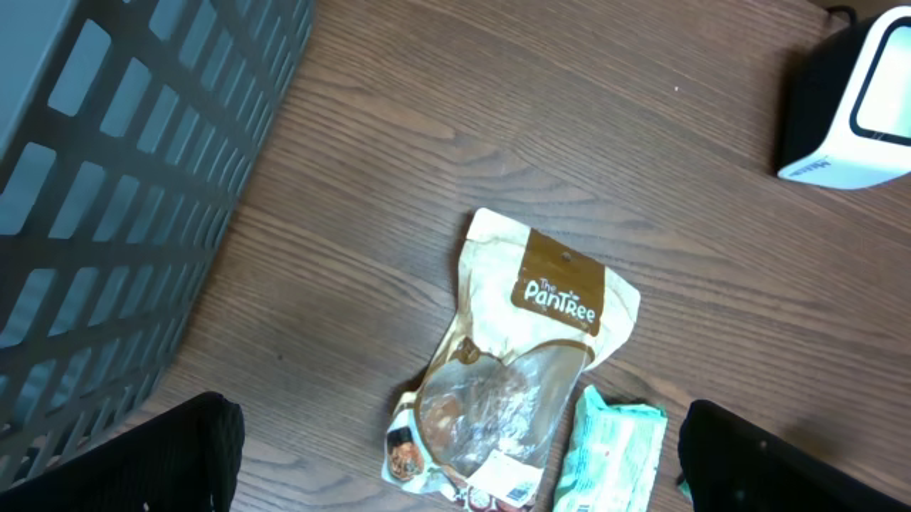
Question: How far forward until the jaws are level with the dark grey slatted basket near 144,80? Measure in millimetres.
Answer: Something like 104 mm.

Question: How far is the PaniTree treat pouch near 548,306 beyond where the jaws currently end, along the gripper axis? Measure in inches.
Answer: Approximately 8.3 in.

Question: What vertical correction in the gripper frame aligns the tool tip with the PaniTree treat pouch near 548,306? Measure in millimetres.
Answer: The gripper's vertical error to the PaniTree treat pouch near 548,306, expressed in its own frame, is 105 mm down.

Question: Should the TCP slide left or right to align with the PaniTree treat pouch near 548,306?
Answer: Right, that's it.

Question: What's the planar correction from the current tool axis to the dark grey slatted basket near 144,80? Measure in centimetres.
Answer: It's 11.2 cm left and 5.7 cm up in the gripper's frame.

